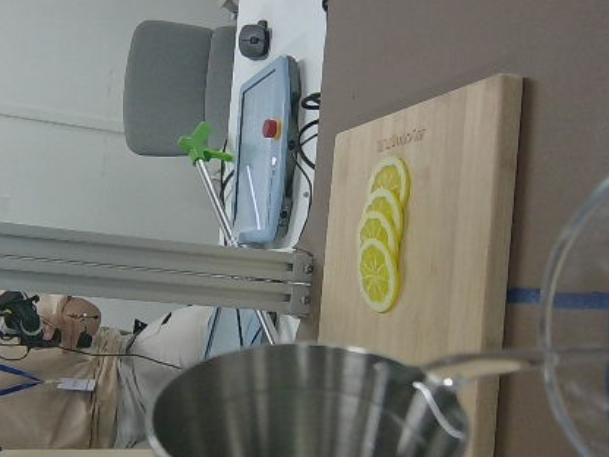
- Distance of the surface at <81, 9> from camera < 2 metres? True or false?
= False.
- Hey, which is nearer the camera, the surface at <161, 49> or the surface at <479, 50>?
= surface at <479, 50>
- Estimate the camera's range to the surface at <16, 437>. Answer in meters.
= 1.59
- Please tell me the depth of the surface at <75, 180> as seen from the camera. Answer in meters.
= 2.52
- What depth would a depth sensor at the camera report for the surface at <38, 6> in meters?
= 2.53
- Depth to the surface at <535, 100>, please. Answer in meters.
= 0.45
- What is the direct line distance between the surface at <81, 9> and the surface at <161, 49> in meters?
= 0.71
